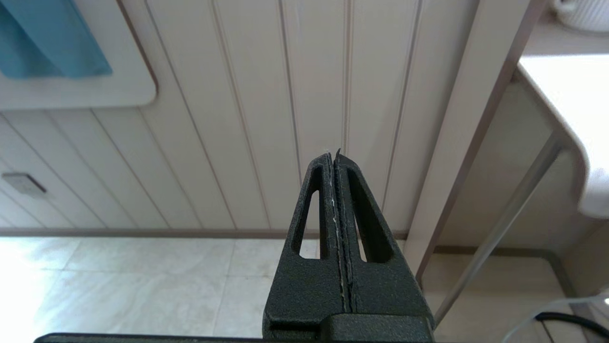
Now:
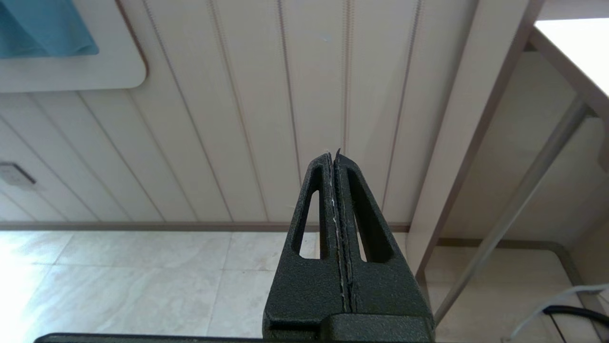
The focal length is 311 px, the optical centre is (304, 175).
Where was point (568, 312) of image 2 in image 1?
[559, 318]
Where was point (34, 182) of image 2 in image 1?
[45, 191]
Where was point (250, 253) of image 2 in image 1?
[253, 259]
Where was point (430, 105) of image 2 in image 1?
[426, 122]
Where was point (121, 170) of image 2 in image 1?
[129, 181]
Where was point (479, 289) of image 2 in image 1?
[474, 296]
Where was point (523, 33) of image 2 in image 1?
[509, 67]
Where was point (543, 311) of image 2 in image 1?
[535, 318]
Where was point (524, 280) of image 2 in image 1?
[518, 287]
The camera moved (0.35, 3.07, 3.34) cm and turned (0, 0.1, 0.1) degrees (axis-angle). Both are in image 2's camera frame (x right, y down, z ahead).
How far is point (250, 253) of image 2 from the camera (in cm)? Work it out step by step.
In image 1: (253, 259)
Lens distortion: small
Without the rotation = (253, 259) rotated by (0, -0.1, -0.1) degrees = (253, 259)
Parallax in y = 259 - 253 = 6 px, too small to triangulate
Depth ≈ 101.2 cm
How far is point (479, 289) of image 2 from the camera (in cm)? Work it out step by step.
In image 1: (474, 296)
Lens distortion: small
Without the rotation = (474, 296) rotated by (0, -0.1, -0.1) degrees = (474, 296)
Parallax in y = 296 - 289 = 7 px, too small to triangulate
Depth ≈ 90.5 cm
